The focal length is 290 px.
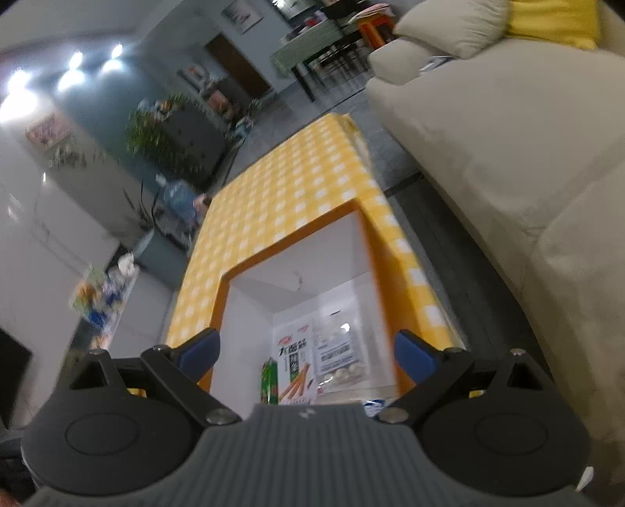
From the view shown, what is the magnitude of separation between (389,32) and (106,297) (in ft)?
10.278

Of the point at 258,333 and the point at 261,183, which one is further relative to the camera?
the point at 261,183

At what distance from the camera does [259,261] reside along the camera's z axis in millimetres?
372

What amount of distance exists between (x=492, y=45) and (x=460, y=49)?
0.112m

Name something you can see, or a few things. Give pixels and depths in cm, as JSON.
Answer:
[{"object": "green packet", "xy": [270, 378], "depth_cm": 36.0}, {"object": "white stick-snack packet", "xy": [297, 363], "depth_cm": 36.5}, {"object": "box", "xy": [274, 254], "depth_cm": 36.3}]

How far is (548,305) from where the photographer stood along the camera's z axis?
0.300 m

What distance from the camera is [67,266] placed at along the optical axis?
149.9 cm

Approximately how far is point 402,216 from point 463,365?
1.027m

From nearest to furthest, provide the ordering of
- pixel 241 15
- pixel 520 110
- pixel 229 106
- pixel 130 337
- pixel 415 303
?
pixel 415 303, pixel 520 110, pixel 130 337, pixel 241 15, pixel 229 106

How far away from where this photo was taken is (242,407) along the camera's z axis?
1.032 ft

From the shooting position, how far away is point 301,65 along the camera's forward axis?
10.039ft

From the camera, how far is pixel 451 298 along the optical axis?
28.67 inches

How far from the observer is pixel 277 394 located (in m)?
0.346

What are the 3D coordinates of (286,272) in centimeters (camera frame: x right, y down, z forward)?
(-2.8, 1.2, 38.4)

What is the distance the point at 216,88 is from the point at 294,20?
1.974m

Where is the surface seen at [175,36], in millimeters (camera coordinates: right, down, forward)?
(-2292, -3953, 3560)

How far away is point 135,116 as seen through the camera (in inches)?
98.12

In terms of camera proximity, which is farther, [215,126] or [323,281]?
[215,126]
